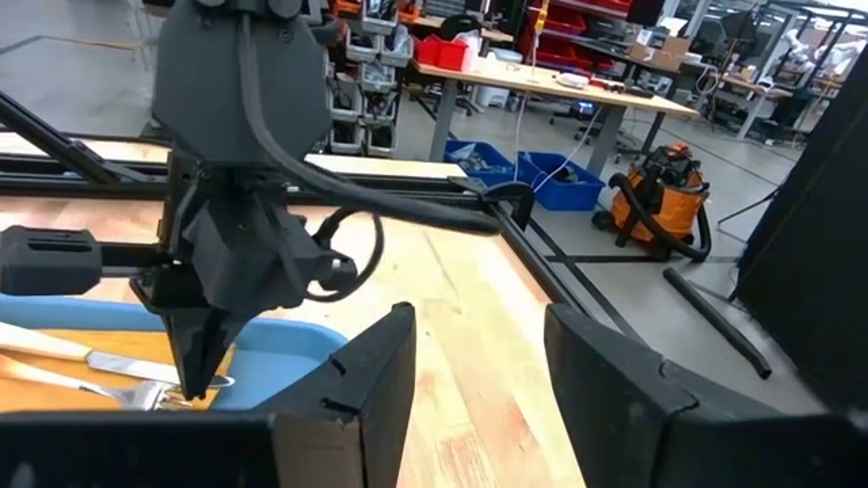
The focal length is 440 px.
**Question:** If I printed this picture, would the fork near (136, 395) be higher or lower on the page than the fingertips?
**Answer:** lower

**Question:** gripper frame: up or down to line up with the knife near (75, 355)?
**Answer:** down

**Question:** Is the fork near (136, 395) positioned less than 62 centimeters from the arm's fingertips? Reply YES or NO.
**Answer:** YES

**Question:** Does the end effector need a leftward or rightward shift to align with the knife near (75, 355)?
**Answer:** left

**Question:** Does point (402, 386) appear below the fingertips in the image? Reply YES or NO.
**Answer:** YES

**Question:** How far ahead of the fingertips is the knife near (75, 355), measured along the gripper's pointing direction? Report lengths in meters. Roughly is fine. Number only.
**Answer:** 0.18

